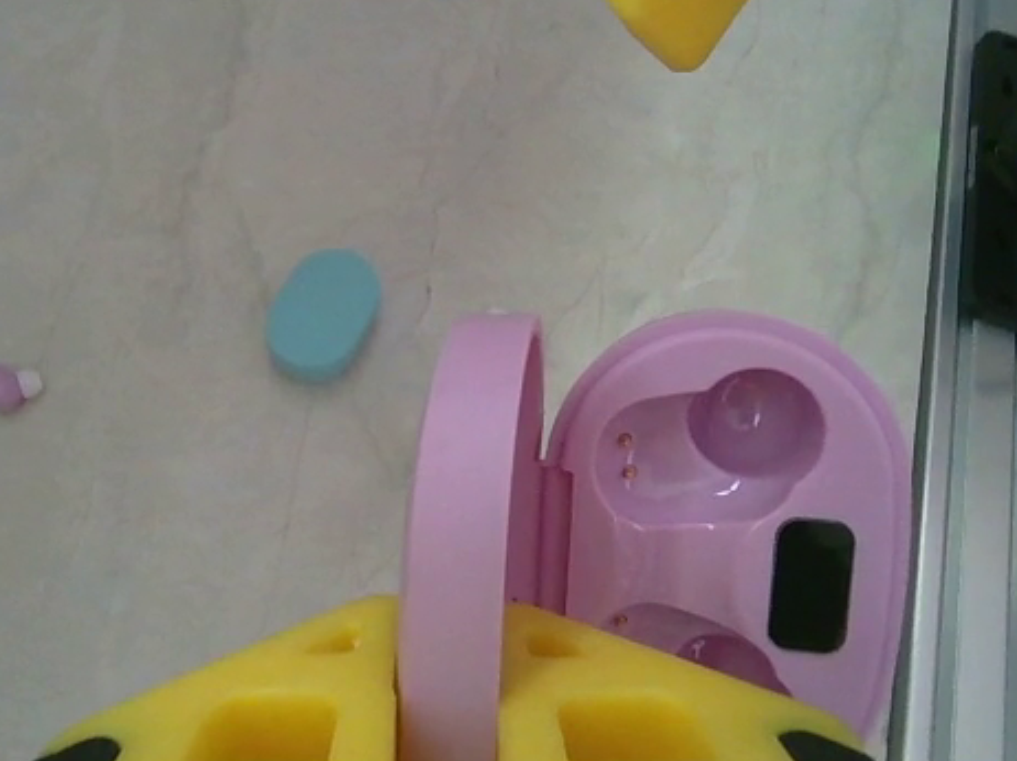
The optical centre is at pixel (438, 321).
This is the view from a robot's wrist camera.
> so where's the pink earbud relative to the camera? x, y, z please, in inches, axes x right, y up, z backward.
[-7.0, -1.0, -14.0]
